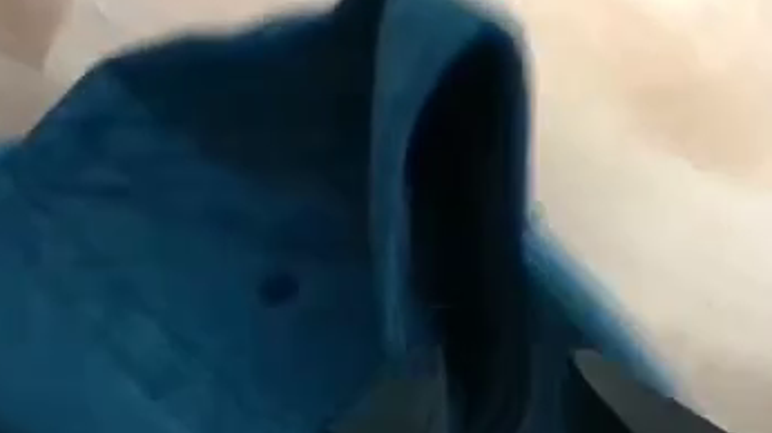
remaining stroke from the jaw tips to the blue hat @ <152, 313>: 7.0 centimeters
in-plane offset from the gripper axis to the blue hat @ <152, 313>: 8.5 centimeters left; 2.1 centimeters down
